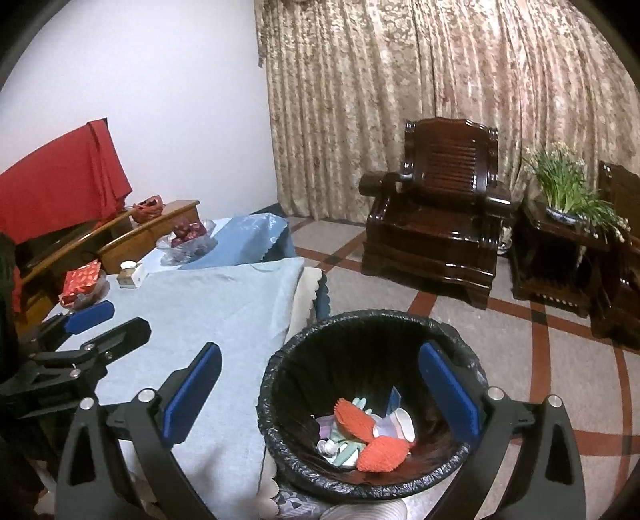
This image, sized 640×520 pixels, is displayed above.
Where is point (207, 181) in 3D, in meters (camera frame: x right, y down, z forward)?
(-1.044, -0.852, 2.001)

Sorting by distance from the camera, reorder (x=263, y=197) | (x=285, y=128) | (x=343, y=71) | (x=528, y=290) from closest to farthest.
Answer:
(x=528, y=290)
(x=343, y=71)
(x=285, y=128)
(x=263, y=197)

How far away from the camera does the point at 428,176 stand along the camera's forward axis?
154.5 cm

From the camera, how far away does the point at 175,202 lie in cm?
172.6

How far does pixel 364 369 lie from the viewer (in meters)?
0.483

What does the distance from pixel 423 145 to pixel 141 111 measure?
2.227m

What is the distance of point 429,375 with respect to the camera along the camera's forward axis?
0.323 feet

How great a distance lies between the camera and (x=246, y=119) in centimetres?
211.6

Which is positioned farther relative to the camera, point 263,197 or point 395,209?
point 263,197

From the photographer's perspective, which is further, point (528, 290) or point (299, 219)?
point (299, 219)

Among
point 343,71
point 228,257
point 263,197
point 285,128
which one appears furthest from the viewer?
point 263,197

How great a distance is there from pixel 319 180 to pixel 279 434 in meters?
2.409

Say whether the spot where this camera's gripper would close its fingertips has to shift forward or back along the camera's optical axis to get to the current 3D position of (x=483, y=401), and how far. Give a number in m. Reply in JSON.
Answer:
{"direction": "back", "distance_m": 0.064}

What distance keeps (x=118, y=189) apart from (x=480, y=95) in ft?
8.392

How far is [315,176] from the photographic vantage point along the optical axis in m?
2.380

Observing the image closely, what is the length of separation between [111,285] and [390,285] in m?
1.458

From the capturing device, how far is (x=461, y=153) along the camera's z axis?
135.7cm

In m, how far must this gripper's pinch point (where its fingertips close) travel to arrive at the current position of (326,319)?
0.324

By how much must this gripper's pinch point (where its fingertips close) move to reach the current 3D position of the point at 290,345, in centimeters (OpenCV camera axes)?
(-5.1, 8.7, 27.3)

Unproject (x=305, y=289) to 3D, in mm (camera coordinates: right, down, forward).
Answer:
(-39, 42, 633)

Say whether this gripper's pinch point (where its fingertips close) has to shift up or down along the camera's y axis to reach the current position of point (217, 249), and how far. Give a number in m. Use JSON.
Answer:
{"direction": "up", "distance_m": 0.126}

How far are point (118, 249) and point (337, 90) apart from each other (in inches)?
86.03

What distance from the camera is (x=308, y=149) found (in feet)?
7.327

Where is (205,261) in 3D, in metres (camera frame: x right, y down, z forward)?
(-0.414, -0.040, 0.819)

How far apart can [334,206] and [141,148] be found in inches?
75.49

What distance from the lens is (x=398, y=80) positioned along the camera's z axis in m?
1.436
